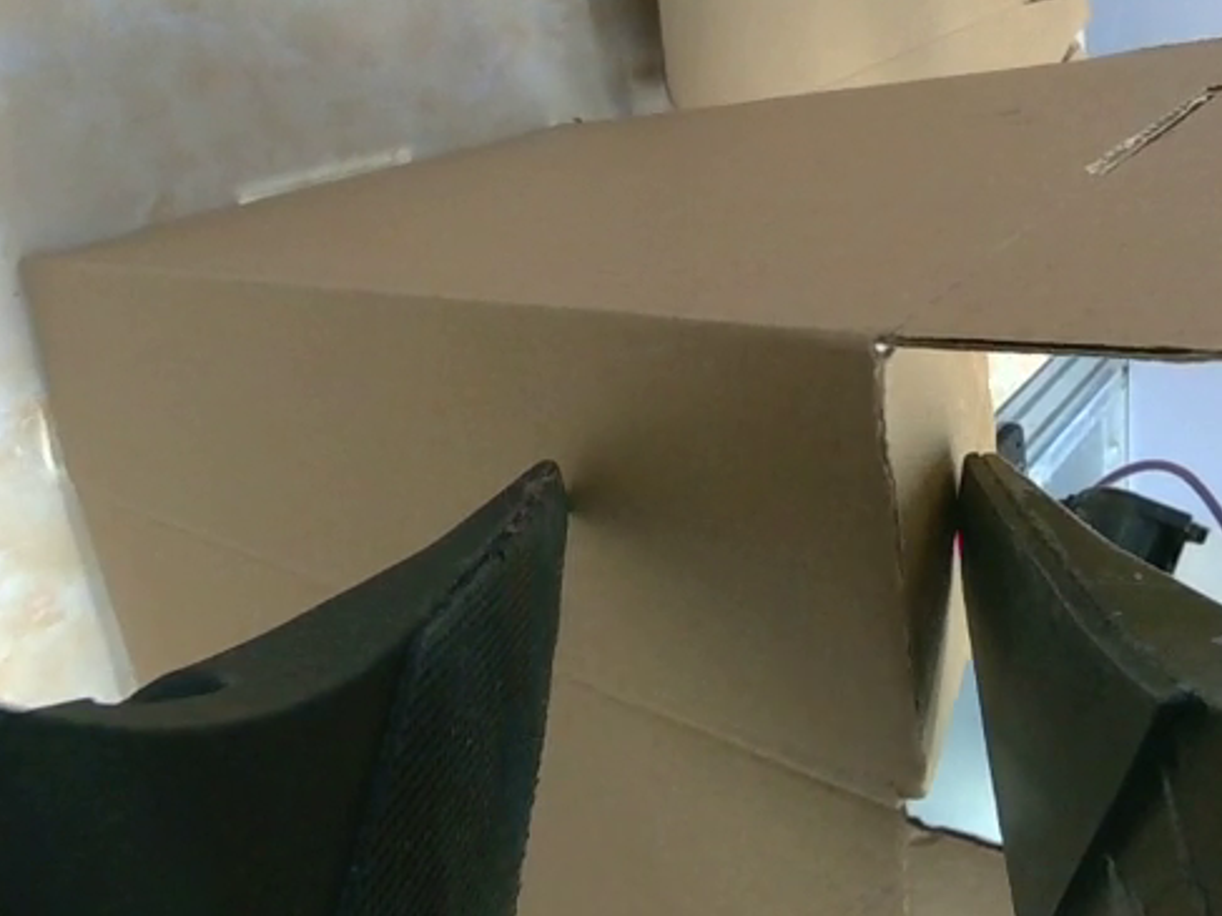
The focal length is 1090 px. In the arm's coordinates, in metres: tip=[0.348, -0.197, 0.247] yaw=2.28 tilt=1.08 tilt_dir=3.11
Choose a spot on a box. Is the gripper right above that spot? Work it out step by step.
Box: at (683, 299)
Where the gripper would land: (98, 322)
Offset right in the picture ~ -0.015 m (measured parallel to the ground, though from here the point appears right of the landing spot)
Offset up in the picture ~ 0.026 m
Picture right, in the arm's axes = (cos(yaw), sin(yaw)) = (cos(2.28), sin(2.28)) = (-0.651, 0.759)
Picture up, in the arm's axes = (-sin(yaw), cos(yaw)) = (-0.759, -0.651)
Move = offset right * picture right + offset up * picture up = -0.015 * (-0.651, 0.759) + 0.026 * (-0.759, -0.651) = (-0.010, -0.028) m
Goal = tip + move = (0.348, -0.197) + (-0.010, -0.028) = (0.338, -0.225) m
Distance to move = sqrt((-0.010)**2 + (-0.028)**2) = 0.030 m
Lined up (within 0.02 m)? 0.030 >= 0.02, so no
